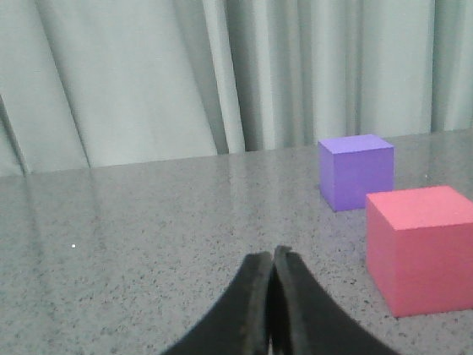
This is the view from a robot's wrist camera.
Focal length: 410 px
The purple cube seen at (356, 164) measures 3.0 inches across.
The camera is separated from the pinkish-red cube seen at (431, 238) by 9.4 inches.
